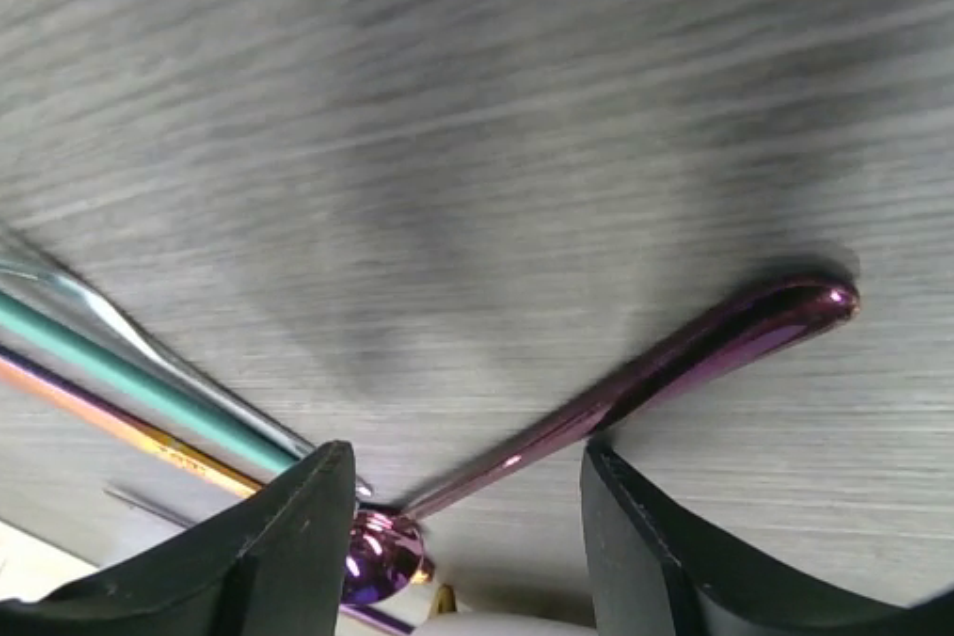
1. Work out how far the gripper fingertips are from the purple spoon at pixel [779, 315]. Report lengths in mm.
Approx. 74 millimeters.
